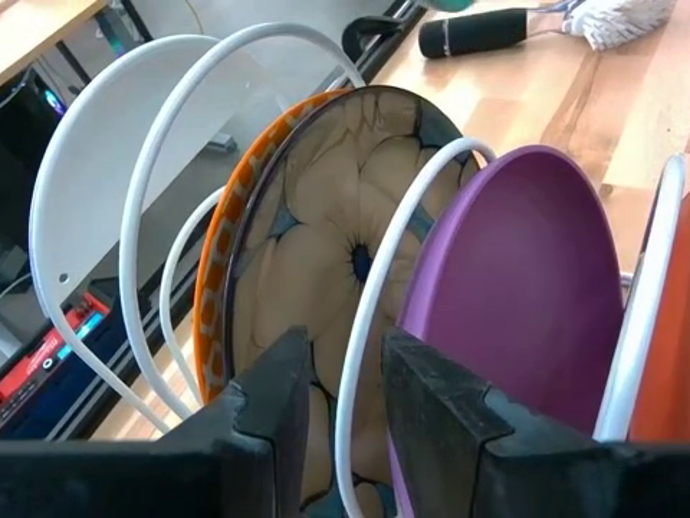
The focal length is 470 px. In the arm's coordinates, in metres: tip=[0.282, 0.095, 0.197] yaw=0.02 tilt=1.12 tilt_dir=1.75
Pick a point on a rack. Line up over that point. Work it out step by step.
Rack: at (352, 346)
Spot straight below the gripper: below the image
Offset right in the image ≈ -0.006 m
Offset up in the image ≈ 0.023 m
Image right, in the arm's axes = (cos(yaw), sin(yaw)) = (cos(0.02), sin(0.02)) = (1.000, 0.020)
Image up, in the arm's axes = (-sin(yaw), cos(yaw)) = (-0.020, 1.000)
Move = offset right × image right + offset up × image up = -0.006 × (1.000, 0.020) + 0.023 × (-0.020, 1.000) = (-0.006, 0.023) m
Target = tip + move = (0.282, 0.095) + (-0.006, 0.023) = (0.276, 0.118) m
Length of the move = √((-0.006)² + 0.023²) = 0.024 m
Lined up before the move (within 0.02 m)? 0.024 ≥ 0.02, so no
